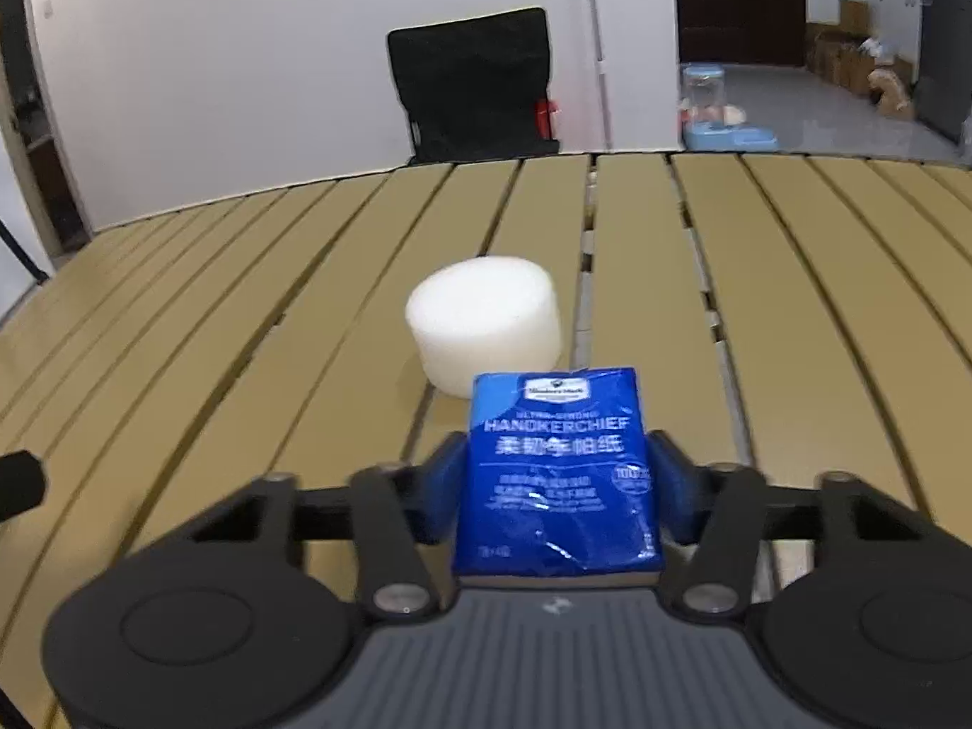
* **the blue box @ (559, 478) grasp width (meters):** 0.04
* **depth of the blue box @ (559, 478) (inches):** 5
